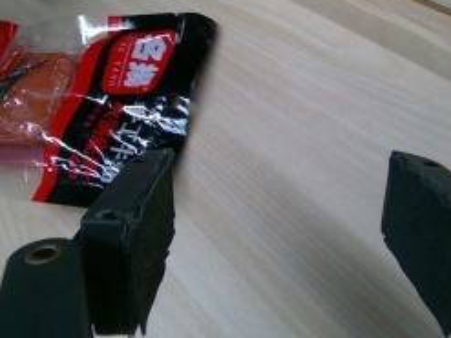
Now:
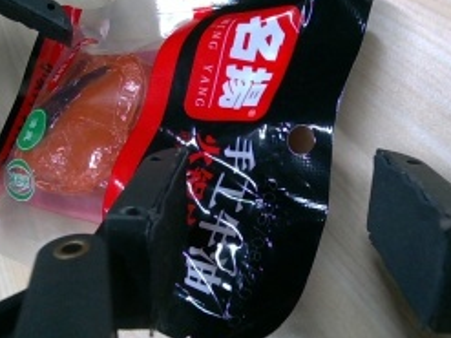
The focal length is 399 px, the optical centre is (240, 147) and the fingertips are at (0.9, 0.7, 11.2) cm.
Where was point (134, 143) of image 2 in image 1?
[65, 109]
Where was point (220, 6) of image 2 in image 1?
[126, 28]
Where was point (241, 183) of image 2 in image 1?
[137, 127]
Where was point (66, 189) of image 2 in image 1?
[12, 137]
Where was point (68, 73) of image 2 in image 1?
[14, 65]
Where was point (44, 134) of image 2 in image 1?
out of view
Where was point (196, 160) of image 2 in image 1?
[109, 115]
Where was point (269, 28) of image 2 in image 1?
[156, 42]
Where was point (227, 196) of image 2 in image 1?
[128, 134]
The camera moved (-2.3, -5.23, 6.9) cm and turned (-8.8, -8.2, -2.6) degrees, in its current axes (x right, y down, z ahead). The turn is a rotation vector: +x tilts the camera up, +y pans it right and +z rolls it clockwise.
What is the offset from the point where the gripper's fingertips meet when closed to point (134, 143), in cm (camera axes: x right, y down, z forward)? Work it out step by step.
In image 1: (65, 109)
Lens distortion: small
With the camera's turn undone = (65, 109) rotated by (8.8, 8.2, 2.6) degrees = (129, 43)
Disparity in y = 43 − 143 = -100 px
Pixels from centre = 43 − 147 = -104 px
Depth = (focal length × move down − pixels from centre × move ahead) / disparity = (399 × (-5.23) − (-104) × 6.9) / (-100) = (-2086.77 − (-717.6)) / (-100) = -1369.17 / (-100) = 13.7 cm
Right of the camera = (x − centre x) × depth / focal length = (134 − 240) × 13.7 / 399 = -3.6 cm
Down from the camera = (y − centre y) × depth / focal length = (143 − 147) × 13.7 / 399 = -0.1 cm
Offset = (right, down, depth) − fingertips = (-3.6, -0.1, 13.7) − (0.9, 0.7, 11.2) = (-4.5, -0.8, 2.5) cm
If I closed now, would that point be between the fingertips? no
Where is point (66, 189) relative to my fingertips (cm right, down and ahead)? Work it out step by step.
In image 1: (12, 137)
Lens distortion: small
With the camera's turn undone = (12, 137) rotated by (8.8, 8.2, 2.6) degrees = (81, 69)
Disparity in y = 69 − 189 = -120 px
Pixels from centre = 69 − 147 = -78 px
Depth = (focal length × move down − pixels from centre × move ahead) / disparity = (399 × (-5.23) − (-78) × 6.9) / (-120) = (-2086.77 − (-538.2)) / (-120) = -1548.57 / (-120) = 12.9 cm
Right of the camera = (x − centre x) × depth / focal length = (66 − 240) × 12.9 / 399 = -5.6 cm
Down from the camera = (y − centre y) × depth / focal length = (189 − 147) × 12.9 / 399 = 1.4 cm
Offset = (right, down, depth) − fingertips = (-5.6, 1.4, 12.9) − (0.9, 0.7, 11.2) = (-6.5, 0.7, 1.7) cm
If I closed now, would that point be between the fingertips? no
